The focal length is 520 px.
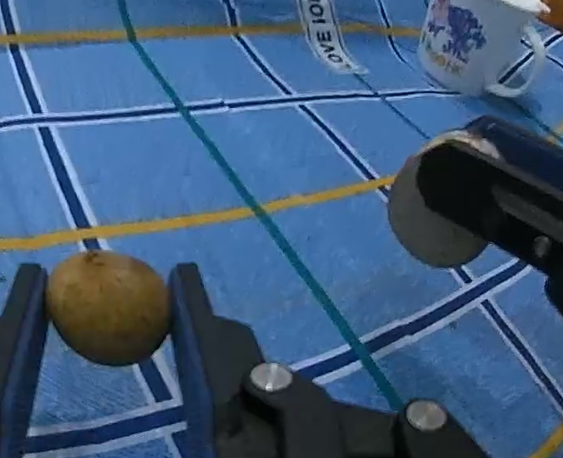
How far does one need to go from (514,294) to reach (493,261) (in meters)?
0.021

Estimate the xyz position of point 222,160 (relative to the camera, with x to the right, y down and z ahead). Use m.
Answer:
(-0.028, -0.033, 0.247)

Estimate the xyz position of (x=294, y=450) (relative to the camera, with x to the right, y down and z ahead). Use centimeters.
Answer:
(0.4, 3.2, 7.2)

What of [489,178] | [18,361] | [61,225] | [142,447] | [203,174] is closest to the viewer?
[18,361]

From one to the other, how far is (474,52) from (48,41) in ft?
1.047

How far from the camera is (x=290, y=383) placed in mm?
85

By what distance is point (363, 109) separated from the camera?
1.081ft

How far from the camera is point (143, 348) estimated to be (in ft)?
0.354

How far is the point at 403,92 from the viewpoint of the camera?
1.222 feet

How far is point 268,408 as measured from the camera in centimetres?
8.1

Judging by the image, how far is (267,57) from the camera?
0.340 meters

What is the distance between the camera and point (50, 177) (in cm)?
20.3

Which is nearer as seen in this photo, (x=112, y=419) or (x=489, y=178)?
(x=489, y=178)

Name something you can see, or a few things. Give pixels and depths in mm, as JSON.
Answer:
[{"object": "brown fruit", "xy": [110, 309], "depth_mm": 102}]

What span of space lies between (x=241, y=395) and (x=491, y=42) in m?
0.378

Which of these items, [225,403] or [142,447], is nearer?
[225,403]

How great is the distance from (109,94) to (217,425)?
0.222 metres

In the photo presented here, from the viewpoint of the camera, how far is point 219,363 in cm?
9.0
